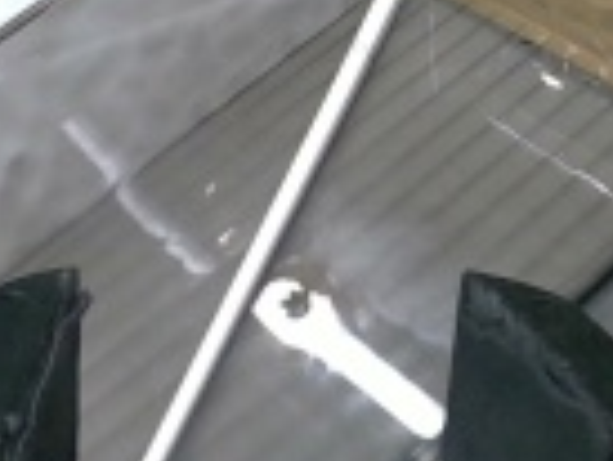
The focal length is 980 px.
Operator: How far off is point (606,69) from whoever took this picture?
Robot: 305mm
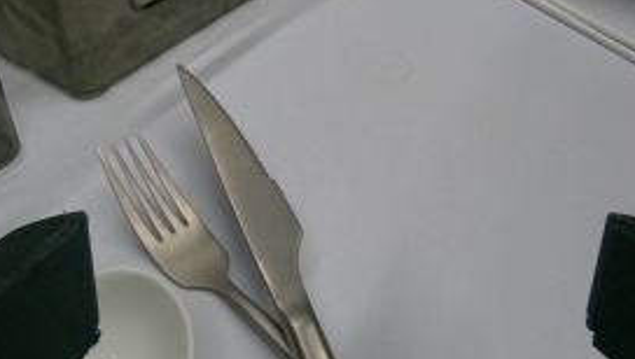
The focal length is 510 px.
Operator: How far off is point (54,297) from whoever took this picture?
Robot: 70mm
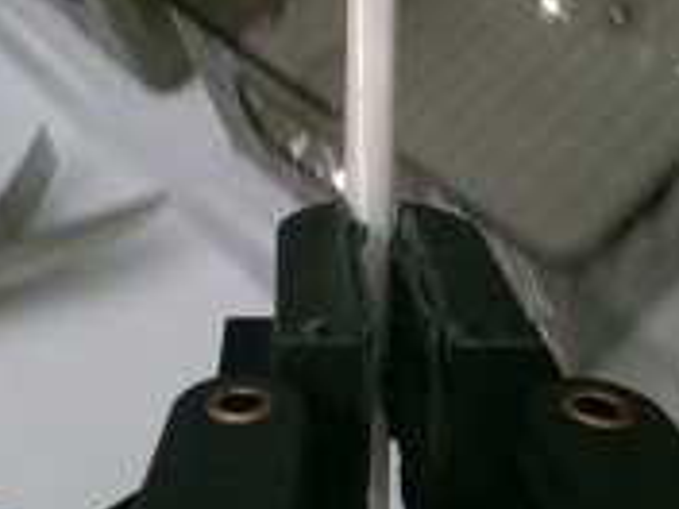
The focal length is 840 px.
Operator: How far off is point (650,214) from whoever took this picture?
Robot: 177mm
